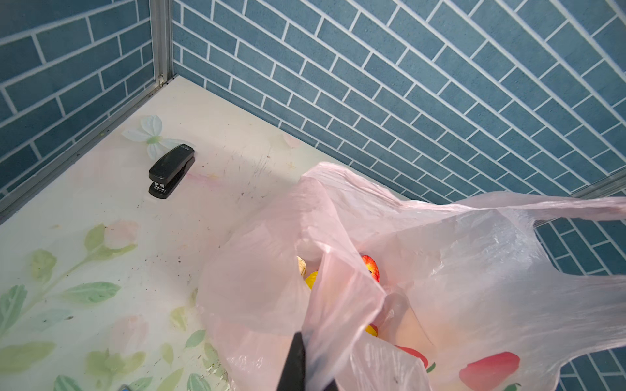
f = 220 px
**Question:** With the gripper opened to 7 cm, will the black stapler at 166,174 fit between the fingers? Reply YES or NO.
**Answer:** YES.

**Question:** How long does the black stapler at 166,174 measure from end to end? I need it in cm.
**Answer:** 10.4

